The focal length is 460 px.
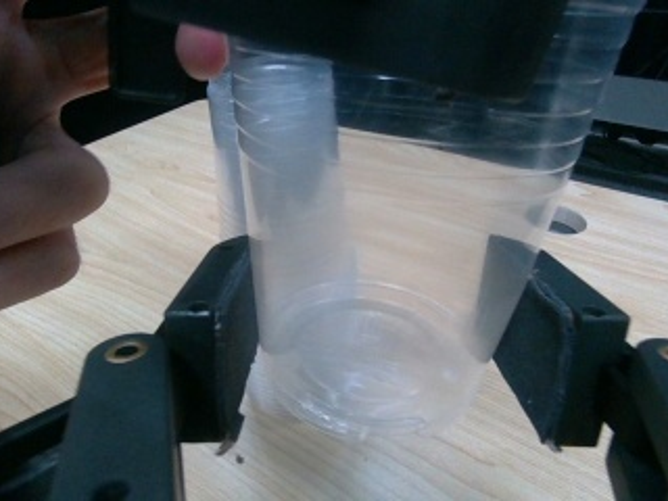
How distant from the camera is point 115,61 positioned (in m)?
0.11

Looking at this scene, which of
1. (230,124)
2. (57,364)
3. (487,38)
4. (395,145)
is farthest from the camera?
(57,364)

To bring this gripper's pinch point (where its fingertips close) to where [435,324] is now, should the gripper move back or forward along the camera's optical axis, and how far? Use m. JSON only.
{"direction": "back", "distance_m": 0.030}

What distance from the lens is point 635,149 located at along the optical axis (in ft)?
6.08

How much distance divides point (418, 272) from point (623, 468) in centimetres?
4.2

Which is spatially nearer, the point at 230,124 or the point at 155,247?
the point at 230,124

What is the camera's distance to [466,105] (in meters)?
0.07

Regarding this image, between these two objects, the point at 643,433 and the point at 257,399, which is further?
the point at 257,399

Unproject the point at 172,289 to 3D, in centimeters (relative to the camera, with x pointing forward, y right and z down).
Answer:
(35.1, -12.6, 3.0)

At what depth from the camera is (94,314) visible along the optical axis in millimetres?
330

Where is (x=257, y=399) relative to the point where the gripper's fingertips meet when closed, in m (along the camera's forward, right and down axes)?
(0.156, -0.052, 0.082)

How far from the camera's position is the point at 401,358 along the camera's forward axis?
0.286ft

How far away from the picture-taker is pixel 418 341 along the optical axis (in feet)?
0.28

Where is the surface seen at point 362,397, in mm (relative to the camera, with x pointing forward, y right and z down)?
(91, 6, 30)

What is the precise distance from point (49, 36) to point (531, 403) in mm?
145

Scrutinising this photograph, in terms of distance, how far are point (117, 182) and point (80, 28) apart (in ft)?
1.35

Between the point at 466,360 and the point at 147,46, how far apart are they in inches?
4.17

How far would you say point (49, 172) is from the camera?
103 mm

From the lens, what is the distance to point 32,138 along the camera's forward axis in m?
0.11

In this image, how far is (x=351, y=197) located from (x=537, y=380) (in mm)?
50

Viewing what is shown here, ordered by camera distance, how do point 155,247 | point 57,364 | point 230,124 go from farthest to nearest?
point 155,247, point 57,364, point 230,124

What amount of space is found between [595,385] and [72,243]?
12.1 centimetres

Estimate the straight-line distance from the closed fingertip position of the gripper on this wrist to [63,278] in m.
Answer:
0.08

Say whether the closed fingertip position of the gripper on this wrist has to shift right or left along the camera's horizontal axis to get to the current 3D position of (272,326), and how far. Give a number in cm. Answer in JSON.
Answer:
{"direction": "left", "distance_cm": 1.9}

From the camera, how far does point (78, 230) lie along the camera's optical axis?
420 millimetres

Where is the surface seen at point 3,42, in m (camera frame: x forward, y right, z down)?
(0.111, -0.083, -0.052)

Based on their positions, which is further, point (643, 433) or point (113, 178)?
point (113, 178)
